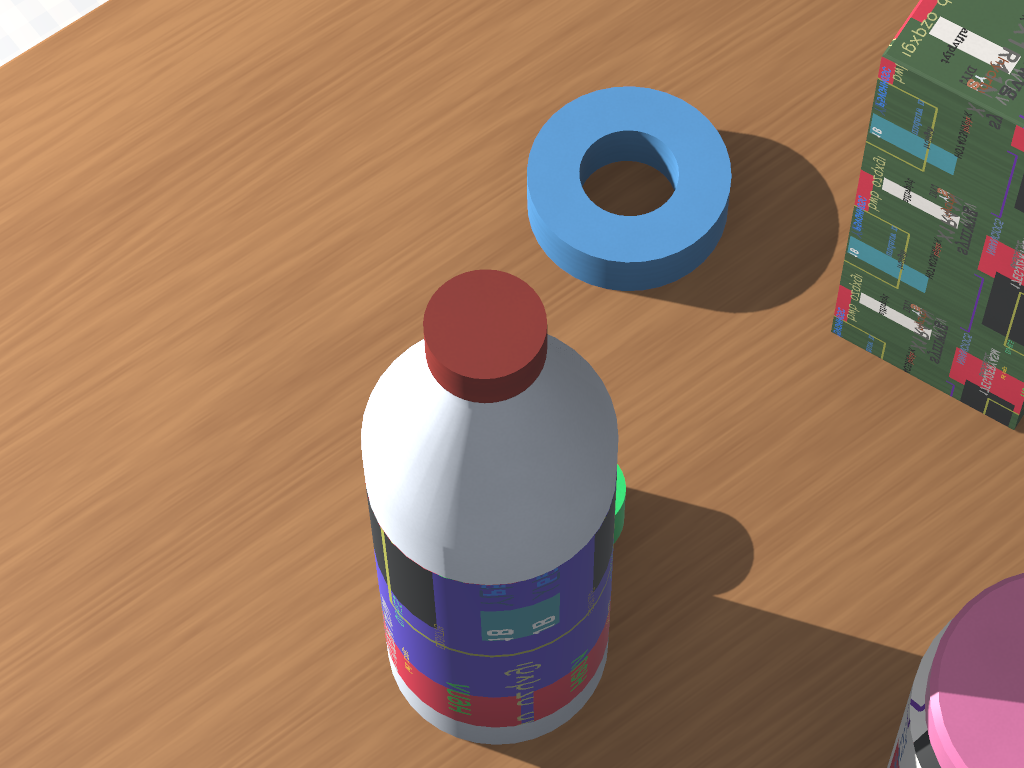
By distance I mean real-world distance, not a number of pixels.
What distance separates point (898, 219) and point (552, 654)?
0.164m

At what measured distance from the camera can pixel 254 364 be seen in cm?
93.8

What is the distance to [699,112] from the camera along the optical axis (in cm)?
95.6

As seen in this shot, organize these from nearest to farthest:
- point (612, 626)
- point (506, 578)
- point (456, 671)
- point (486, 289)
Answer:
point (486, 289) → point (506, 578) → point (456, 671) → point (612, 626)

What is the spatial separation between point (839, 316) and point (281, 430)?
179 millimetres

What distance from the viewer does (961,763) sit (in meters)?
0.751

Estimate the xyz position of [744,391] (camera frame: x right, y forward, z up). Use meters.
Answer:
(0.073, 0.932, -0.002)

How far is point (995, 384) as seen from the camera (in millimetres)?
907

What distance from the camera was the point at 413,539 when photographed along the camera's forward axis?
0.760m

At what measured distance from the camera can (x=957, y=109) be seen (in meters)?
0.797

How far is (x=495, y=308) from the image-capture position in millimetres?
714

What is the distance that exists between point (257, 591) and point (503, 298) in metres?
0.219

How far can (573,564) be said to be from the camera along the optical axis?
30.66 inches

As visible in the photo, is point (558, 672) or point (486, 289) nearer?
point (486, 289)

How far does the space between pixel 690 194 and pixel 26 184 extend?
218 millimetres

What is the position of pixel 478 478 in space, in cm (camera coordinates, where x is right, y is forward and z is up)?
(-0.8, 73.8, -2.4)

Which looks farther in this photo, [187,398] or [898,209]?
[187,398]
